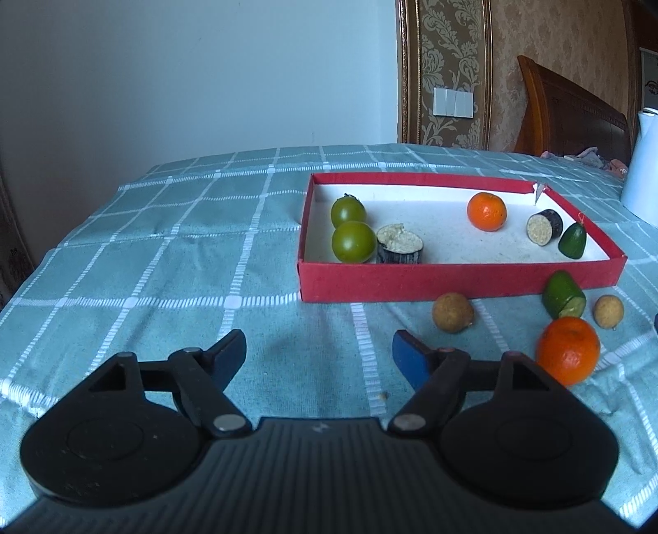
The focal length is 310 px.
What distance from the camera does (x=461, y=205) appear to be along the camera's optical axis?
33.4 centimetres

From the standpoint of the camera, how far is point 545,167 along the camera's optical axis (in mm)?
525

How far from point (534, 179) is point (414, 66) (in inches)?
19.02

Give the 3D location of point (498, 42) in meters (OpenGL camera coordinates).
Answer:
(0.671, 0.815, -0.783)

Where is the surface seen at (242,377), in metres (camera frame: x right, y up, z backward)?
(-0.043, -0.065, -0.158)

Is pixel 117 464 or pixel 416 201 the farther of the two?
pixel 416 201

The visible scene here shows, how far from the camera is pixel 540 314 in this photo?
0.182m

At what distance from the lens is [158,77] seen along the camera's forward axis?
609 millimetres

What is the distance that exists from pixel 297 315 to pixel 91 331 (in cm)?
16.0

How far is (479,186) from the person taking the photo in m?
0.338

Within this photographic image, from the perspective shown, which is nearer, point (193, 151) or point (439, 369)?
point (439, 369)

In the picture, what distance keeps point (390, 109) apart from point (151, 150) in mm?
679

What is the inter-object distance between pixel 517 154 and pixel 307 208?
25.24 inches

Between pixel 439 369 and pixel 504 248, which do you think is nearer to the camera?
pixel 439 369

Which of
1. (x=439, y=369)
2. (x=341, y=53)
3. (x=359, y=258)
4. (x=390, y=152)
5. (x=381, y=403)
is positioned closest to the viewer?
(x=439, y=369)

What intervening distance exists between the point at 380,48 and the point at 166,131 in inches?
25.45

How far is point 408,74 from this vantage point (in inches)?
28.06

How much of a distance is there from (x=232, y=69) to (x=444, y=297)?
0.770m

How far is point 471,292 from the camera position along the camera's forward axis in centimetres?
19.7

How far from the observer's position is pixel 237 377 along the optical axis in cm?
15.9

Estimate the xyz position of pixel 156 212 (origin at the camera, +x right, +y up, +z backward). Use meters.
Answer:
(-0.214, 0.061, -0.360)

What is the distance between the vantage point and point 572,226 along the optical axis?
9.14 inches

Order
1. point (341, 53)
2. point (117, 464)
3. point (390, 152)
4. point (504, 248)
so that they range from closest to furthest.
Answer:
point (117, 464)
point (504, 248)
point (390, 152)
point (341, 53)
